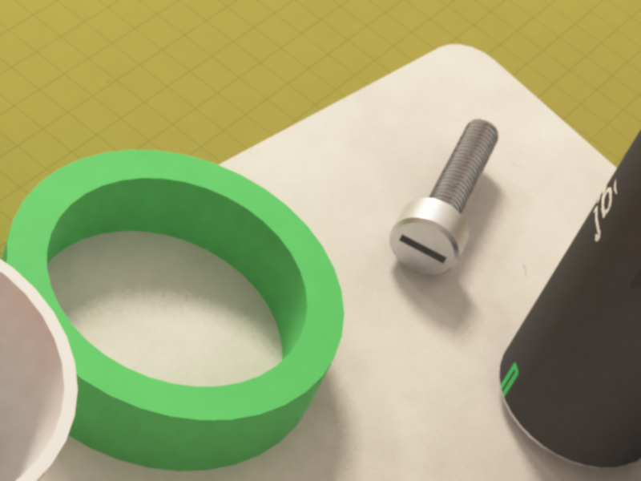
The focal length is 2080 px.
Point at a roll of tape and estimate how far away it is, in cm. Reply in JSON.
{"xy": [227, 231], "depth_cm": 62.3}
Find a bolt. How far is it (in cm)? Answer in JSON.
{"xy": [438, 217], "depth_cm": 64.0}
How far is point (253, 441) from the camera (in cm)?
57.6
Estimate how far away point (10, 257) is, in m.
0.573
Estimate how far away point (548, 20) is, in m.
0.762
